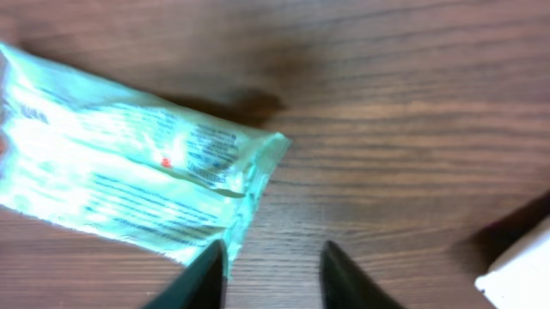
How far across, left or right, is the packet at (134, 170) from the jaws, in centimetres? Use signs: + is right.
-6.2
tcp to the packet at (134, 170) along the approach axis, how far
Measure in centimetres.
3.8
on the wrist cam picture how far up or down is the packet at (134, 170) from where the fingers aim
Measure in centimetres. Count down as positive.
-1.2
